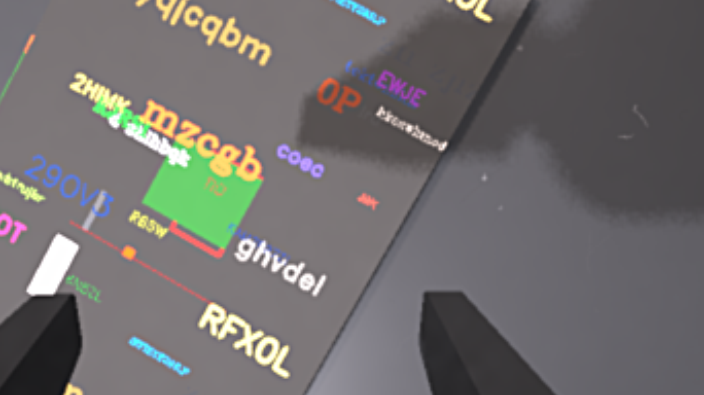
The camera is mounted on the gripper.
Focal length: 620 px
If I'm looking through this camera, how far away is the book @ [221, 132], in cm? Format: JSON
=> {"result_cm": 19.5}
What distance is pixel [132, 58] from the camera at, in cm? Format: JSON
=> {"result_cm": 19.4}
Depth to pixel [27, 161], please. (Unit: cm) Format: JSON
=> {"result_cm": 19.5}
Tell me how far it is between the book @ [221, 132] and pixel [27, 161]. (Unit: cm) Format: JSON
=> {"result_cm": 6.6}
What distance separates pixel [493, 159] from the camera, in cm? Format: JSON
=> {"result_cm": 20.7}
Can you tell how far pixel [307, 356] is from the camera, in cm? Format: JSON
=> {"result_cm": 19.7}
